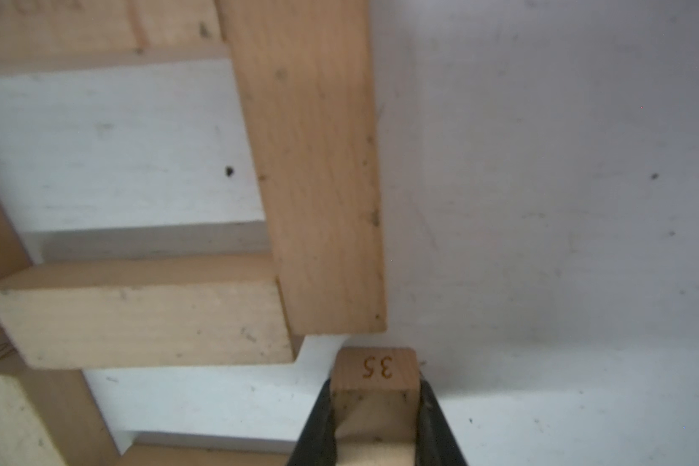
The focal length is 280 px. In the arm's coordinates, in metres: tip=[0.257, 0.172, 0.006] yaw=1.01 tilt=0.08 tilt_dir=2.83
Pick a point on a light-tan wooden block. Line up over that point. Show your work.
Light-tan wooden block: pixel (196, 309)
Spot straight below the gripper: (375, 398)
Offset right in the picture: about -0.042 m
Offset up in the picture: about 0.043 m
Picture right, in the arm's axes = (cos(yaw), sin(yaw)) = (cos(1.01), sin(1.01)) = (0.532, 0.847)
Picture up, in the arm's axes = (-sin(yaw), cos(yaw)) = (-0.847, 0.532)
Move = offset right * picture right + offset up * picture up = -0.042 * (0.532, 0.847) + 0.043 * (-0.847, 0.532) = (-0.059, -0.013) m
Goal = tip + move = (0.257, 0.172) + (-0.059, -0.013) = (0.198, 0.159) m
Distance to move = sqrt((-0.059)^2 + (-0.013)^2) = 0.060 m
Lined up to begin with (within 0.02 m)? 0.060 >= 0.02, so no
